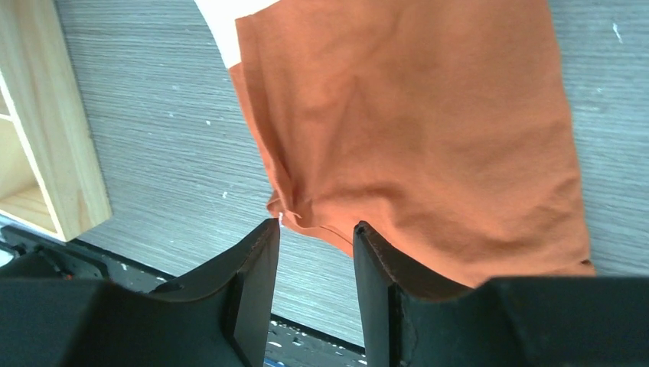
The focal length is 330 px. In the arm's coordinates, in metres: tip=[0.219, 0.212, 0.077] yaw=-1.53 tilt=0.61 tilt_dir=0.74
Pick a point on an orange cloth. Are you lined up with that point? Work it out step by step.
Orange cloth: at (406, 108)
Going straight down, the gripper lands at: (356, 180)
Error right in the picture ≈ 0.025 m
Error up in the picture ≈ 0.044 m
Picture right, in the arm's axes = (cos(yaw), sin(yaw)) = (cos(-1.53), sin(-1.53)) = (0.041, -0.999)
Picture up, in the arm's axes = (-sin(yaw), cos(yaw)) = (0.999, 0.041)
Move = error right × picture right + error up × picture up = 0.025 × (0.041, -0.999) + 0.044 × (0.999, 0.041) = (0.045, -0.023) m
Goal = tip + move = (0.219, 0.212) + (0.045, -0.023) = (0.264, 0.189) m
Length of the move = √(0.045² + (-0.023)²) = 0.051 m
Lined up (within 0.02 m)? 0.051 ≥ 0.02, so no
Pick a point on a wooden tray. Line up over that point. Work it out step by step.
Wooden tray: at (53, 190)
Going straight down, the gripper lands at: (356, 180)
Error right in the picture ≈ -0.253 m
Error up in the picture ≈ -0.038 m
Picture right, in the arm's axes = (cos(yaw), sin(yaw)) = (cos(-1.53), sin(-1.53)) = (0.041, -0.999)
Picture up, in the arm's axes = (-sin(yaw), cos(yaw)) = (0.999, 0.041)
Move = error right × picture right + error up × picture up = -0.253 × (0.041, -0.999) + (-0.038) × (0.999, 0.041) = (-0.048, 0.251) m
Goal = tip + move = (0.219, 0.212) + (-0.048, 0.251) = (0.171, 0.463) m
Length of the move = √((-0.048)² + 0.251²) = 0.256 m
Lined up before moving (within 0.02 m)? 0.256 ≥ 0.02, so no
